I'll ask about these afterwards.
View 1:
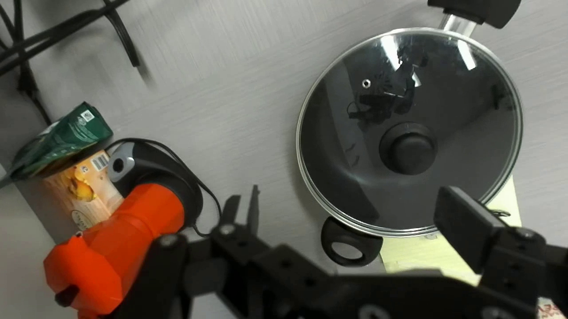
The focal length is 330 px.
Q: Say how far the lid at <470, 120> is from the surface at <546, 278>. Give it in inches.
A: roughly 12.0 inches
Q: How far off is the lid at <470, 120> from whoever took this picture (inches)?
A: roughly 14.9 inches
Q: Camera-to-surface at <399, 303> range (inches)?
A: roughly 3.4 inches
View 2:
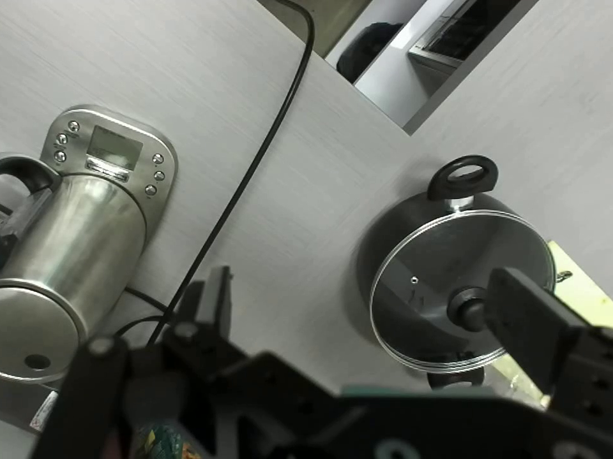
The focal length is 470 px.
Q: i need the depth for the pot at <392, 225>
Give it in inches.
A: roughly 25.6 inches
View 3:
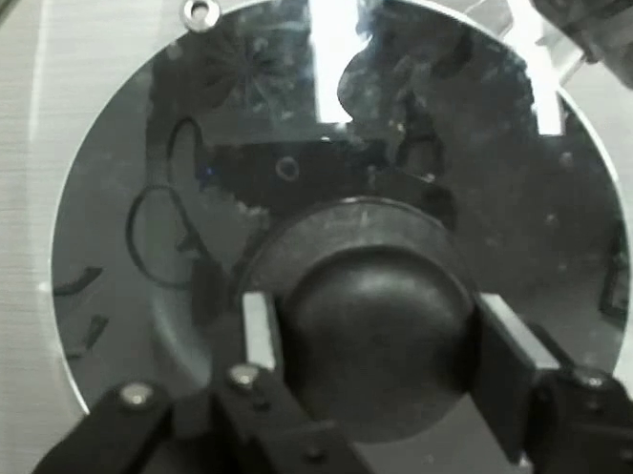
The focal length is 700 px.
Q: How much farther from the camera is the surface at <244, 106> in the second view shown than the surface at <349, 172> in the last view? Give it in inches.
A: 15.3 inches
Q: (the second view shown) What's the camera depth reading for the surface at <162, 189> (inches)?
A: roughly 24.6 inches
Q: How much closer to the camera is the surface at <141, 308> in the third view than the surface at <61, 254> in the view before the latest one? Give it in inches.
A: 9.3 inches
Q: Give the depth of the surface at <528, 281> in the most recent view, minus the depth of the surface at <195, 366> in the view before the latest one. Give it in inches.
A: 5.1 inches
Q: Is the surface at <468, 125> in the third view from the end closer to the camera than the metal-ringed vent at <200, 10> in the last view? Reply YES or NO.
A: NO
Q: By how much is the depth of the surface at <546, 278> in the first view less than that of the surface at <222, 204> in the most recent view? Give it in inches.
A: 4.2 inches
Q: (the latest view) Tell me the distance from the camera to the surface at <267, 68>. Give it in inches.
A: roughly 8.5 inches
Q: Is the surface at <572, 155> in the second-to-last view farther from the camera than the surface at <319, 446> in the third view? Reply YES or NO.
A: YES
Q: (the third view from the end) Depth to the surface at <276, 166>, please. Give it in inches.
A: roughly 22.1 inches
